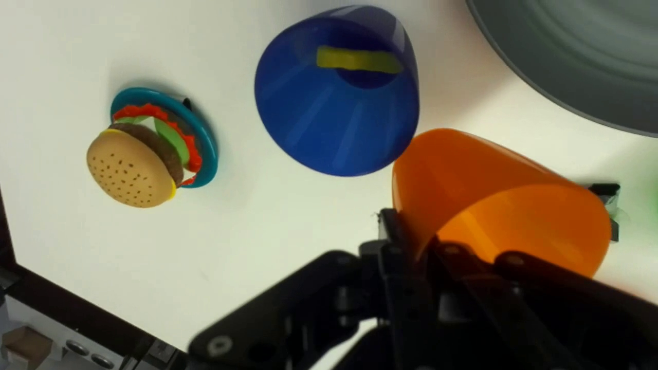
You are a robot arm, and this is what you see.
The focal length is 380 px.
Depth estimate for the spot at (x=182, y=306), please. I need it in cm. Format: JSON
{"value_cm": 53.0}
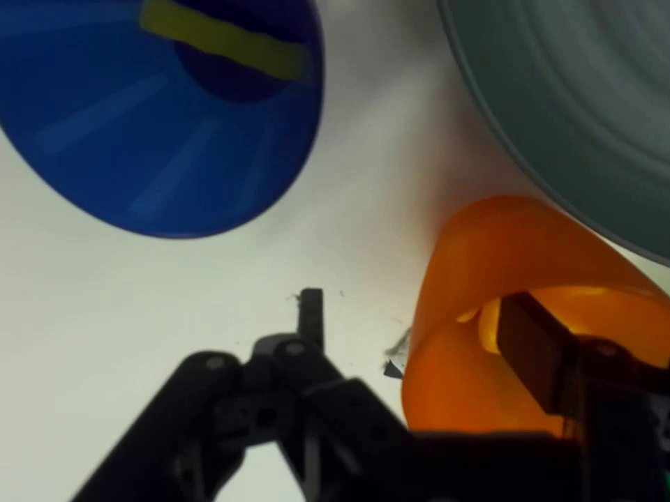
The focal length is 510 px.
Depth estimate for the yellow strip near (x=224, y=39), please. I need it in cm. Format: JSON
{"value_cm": 15.2}
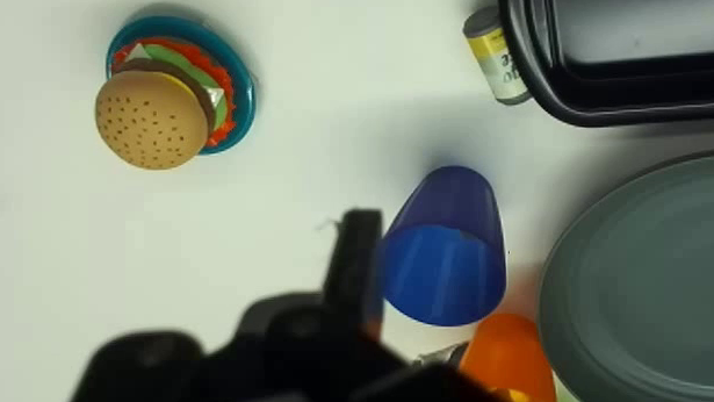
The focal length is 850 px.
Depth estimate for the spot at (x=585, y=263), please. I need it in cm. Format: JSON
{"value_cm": 55.7}
